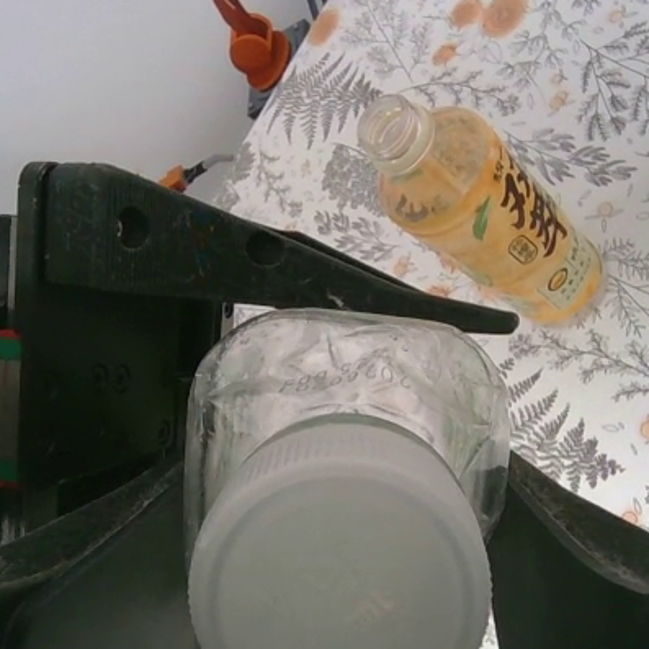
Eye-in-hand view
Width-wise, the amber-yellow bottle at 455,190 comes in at 5.5 cm.
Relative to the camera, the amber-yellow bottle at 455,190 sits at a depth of 28.4 cm.
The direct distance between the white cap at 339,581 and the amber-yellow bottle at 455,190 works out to 22.8 cm.
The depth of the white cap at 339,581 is 8.7 cm.
